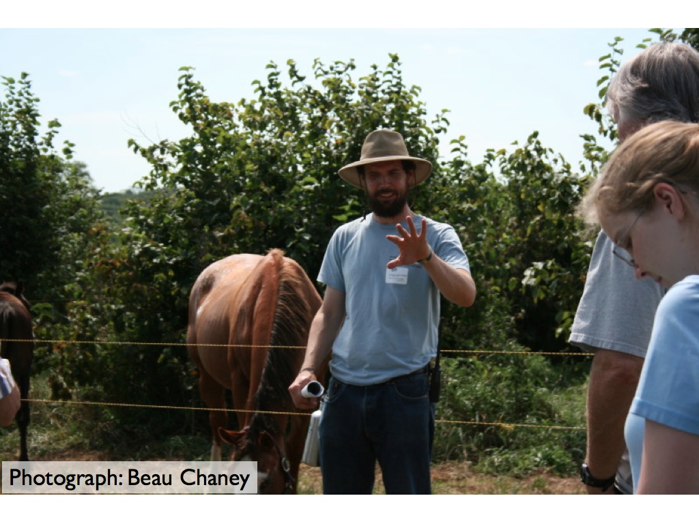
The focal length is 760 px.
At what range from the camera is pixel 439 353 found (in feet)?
10.2

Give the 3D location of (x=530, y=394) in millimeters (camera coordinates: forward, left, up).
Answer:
(6359, -1524, -1116)

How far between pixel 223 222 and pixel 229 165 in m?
0.55

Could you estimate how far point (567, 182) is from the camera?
5859 mm

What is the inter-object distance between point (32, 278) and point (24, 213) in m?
0.86

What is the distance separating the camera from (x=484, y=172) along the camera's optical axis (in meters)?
7.19

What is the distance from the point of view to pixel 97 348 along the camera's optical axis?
278 inches

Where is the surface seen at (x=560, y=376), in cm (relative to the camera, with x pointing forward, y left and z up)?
(784, -218, -118)

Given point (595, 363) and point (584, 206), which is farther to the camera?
point (595, 363)

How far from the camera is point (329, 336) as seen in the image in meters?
3.27

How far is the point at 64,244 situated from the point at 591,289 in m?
9.43

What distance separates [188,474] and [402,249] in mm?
3698

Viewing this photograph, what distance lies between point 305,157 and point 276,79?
93 cm

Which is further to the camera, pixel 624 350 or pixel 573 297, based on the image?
pixel 573 297

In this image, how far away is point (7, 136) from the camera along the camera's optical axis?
9461 mm

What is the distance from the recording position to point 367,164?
11.3ft

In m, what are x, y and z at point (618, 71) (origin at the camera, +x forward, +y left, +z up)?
(2.02, -0.72, 0.51)

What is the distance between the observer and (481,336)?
7.41 metres

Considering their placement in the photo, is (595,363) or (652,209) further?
(595,363)

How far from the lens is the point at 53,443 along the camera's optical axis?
682 cm

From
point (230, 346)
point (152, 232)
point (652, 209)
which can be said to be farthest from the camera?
point (152, 232)

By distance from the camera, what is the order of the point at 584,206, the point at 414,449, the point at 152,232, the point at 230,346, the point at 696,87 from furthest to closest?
1. the point at 152,232
2. the point at 230,346
3. the point at 414,449
4. the point at 696,87
5. the point at 584,206

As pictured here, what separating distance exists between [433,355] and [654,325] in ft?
6.86
